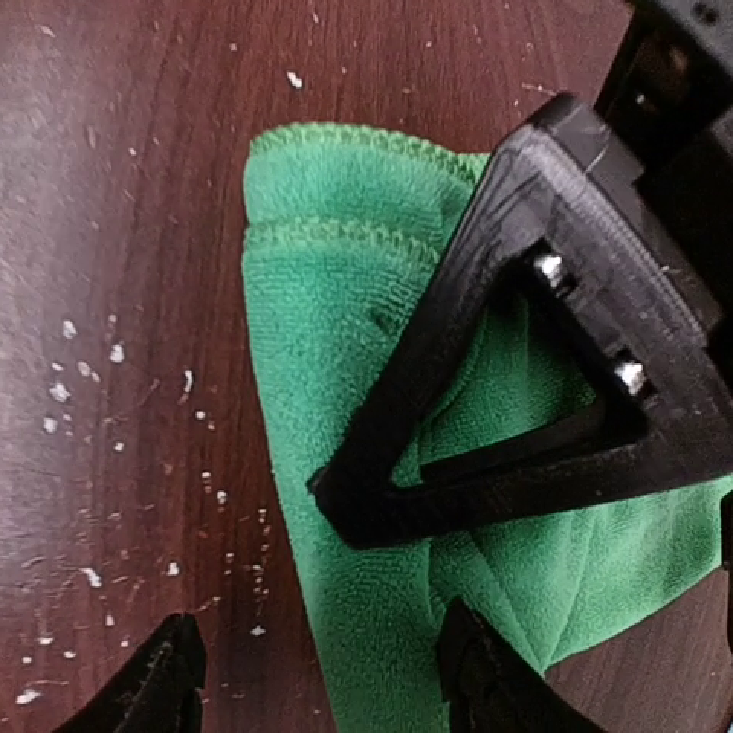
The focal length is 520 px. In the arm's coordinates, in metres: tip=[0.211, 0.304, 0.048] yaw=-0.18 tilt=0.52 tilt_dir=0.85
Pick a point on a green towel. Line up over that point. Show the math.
Green towel: pixel (355, 206)
Going straight down, the gripper lands at: (310, 618)
Offset right in the image ≈ 0.009 m
Offset up in the image ≈ 0.086 m
Image right, in the arm's axes = (cos(yaw), sin(yaw)) = (cos(-0.18), sin(-0.18)) = (0.984, -0.179)
Image up, in the arm's axes = (-sin(yaw), cos(yaw)) = (0.179, 0.984)
Move = offset right × image right + offset up × image up = 0.009 × (0.984, -0.179) + 0.086 × (0.179, 0.984) = (0.024, 0.083) m
New position = tip + move = (0.211, 0.304) + (0.024, 0.083) = (0.235, 0.387) m
Length of the move = √(0.024² + 0.083²) = 0.086 m
Lined up before moving (within 0.02 m)? 0.086 ≥ 0.02, so no
